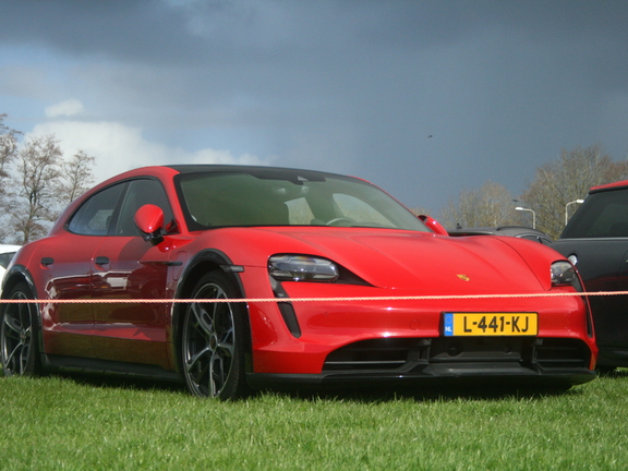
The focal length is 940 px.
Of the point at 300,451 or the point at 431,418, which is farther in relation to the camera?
the point at 431,418

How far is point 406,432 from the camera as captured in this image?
3994mm

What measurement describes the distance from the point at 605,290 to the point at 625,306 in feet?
0.65

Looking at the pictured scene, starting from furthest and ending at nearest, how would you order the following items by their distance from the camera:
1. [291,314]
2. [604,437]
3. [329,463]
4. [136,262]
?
1. [136,262]
2. [291,314]
3. [604,437]
4. [329,463]

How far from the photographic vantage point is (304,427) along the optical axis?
414 cm

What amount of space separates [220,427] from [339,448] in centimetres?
74

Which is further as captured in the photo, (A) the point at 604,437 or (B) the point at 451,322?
(B) the point at 451,322

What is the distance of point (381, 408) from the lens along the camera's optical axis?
4.77 metres

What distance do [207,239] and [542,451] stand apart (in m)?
2.56

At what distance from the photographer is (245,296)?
503cm

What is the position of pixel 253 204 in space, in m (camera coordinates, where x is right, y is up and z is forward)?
(-0.39, 0.20, 6.09)

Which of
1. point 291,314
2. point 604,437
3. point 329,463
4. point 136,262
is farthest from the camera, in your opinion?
point 136,262

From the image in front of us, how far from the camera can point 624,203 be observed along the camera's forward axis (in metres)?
7.23

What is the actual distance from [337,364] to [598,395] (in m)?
1.80

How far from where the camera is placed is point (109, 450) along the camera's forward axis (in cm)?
368

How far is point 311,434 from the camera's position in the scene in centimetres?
396

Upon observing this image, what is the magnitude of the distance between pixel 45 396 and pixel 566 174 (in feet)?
222

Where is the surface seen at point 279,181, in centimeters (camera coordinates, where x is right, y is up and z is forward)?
(-24, 37, 648)

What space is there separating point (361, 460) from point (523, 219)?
239ft

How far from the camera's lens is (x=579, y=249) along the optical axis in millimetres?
7248

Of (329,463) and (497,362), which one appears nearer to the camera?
(329,463)

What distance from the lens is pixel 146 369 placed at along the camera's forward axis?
5.91 m

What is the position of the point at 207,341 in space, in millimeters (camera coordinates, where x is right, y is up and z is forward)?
(-613, -613, 5417)
